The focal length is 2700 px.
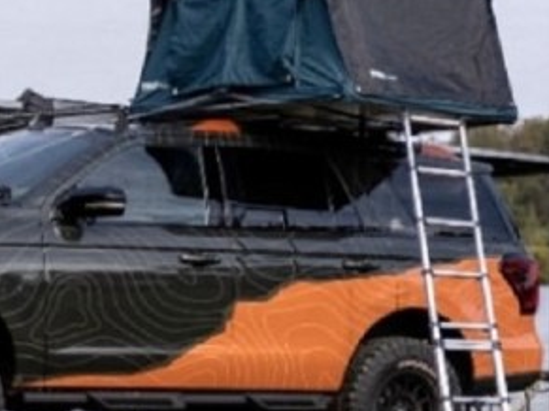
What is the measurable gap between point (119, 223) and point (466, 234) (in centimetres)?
238

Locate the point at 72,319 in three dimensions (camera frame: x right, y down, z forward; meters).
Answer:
(-1.02, 0.58, 13.66)

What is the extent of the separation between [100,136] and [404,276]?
6.29 feet

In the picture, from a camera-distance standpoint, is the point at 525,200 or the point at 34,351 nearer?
the point at 34,351

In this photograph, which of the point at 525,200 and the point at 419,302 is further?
the point at 525,200

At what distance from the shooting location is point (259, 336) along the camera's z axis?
14321mm

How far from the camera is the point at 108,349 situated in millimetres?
13787

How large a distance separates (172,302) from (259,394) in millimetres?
771

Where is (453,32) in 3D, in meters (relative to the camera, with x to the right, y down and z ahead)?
(1.00, -0.97, 15.08)

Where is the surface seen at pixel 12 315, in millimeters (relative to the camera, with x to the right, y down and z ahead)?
(-1307, 550, 13465)

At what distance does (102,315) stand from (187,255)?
2.01 ft

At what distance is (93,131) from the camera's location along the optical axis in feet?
46.9

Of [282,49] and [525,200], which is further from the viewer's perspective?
[525,200]

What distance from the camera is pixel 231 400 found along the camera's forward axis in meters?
14.3

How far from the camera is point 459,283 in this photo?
15129 millimetres

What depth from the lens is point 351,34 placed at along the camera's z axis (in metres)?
14.4

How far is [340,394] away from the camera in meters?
14.6

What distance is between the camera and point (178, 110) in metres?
14.9

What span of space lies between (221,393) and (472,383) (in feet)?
5.83

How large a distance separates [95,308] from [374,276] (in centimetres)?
179

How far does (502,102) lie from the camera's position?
49.9ft
